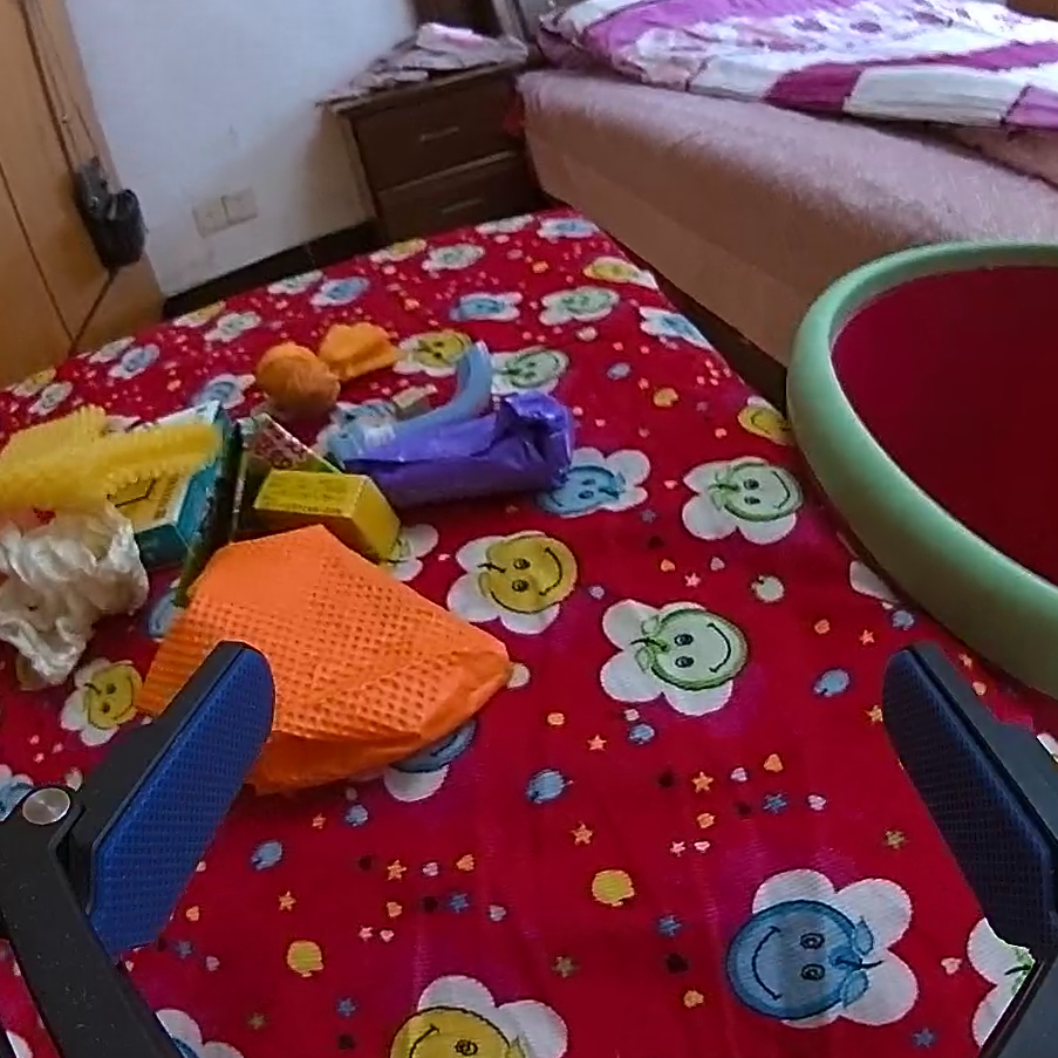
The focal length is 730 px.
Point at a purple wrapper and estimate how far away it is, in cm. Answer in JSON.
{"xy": [518, 448], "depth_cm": 22.6}
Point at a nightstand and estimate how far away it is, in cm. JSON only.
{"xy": [434, 152], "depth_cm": 160.3}
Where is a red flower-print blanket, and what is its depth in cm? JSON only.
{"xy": [661, 908], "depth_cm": 12.6}
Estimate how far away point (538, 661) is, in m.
0.186
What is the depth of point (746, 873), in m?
0.129
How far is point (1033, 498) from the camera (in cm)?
34.5
